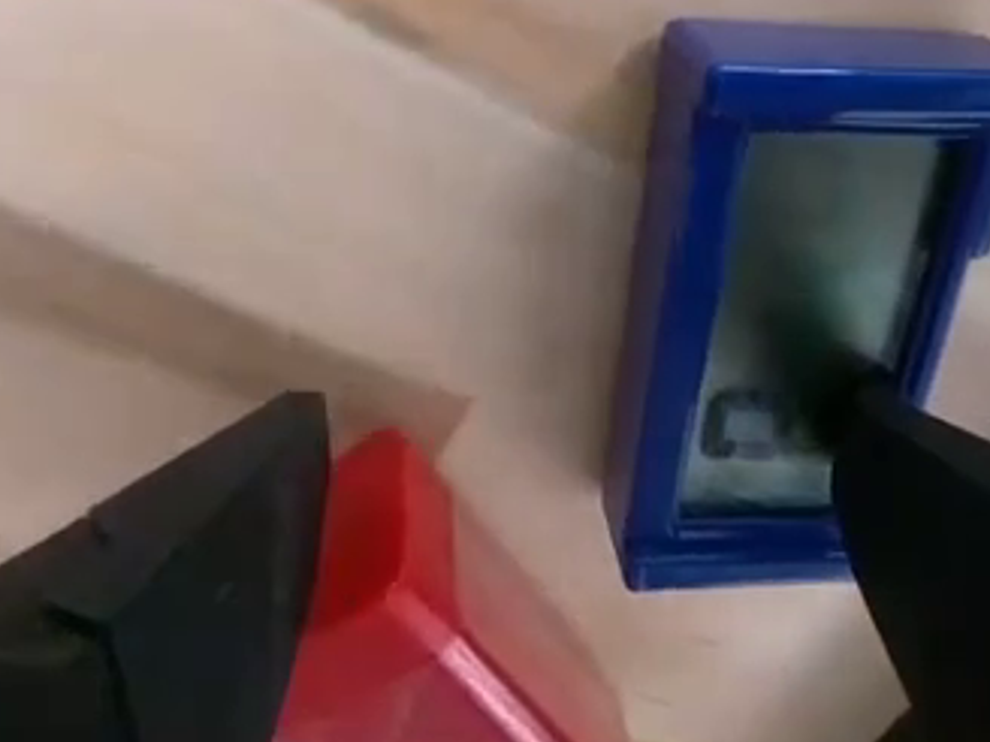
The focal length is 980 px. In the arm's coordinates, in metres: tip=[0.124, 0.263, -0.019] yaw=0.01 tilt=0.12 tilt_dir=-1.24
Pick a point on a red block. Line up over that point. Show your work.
Red block: at (421, 665)
Where the gripper would land: (595, 408)
Offset right in the image ≈ -0.020 m
Offset up in the image ≈ -0.018 m
Image right, in the arm's axes = (cos(yaw), sin(yaw)) = (cos(0.01), sin(0.01)) = (1.000, 0.010)
Image up, in the arm's axes = (-sin(yaw), cos(yaw)) = (-0.010, 1.000)
Move = offset right × image right + offset up × image up = -0.020 × (1.000, 0.010) + (-0.018) × (-0.010, 1.000) = (-0.020, -0.018) m
Target = tip + move = (0.124, 0.263) + (-0.020, -0.018) = (0.104, 0.245) m
Length of the move = √((-0.020)² + (-0.018)²) = 0.027 m
Already lined up (within 0.02 m)? 0.027 ≥ 0.02, so no
